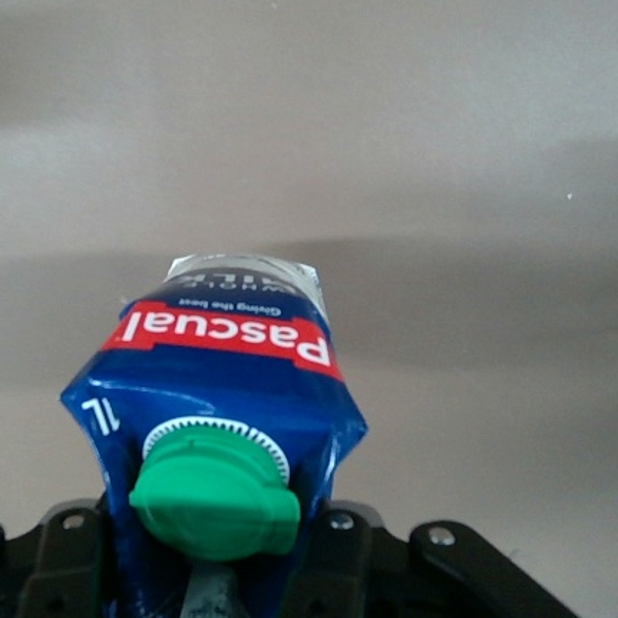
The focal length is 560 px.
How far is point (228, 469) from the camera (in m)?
0.105
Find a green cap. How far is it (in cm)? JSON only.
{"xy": [210, 495], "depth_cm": 10.6}
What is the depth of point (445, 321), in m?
0.426
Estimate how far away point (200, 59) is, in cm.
38.6
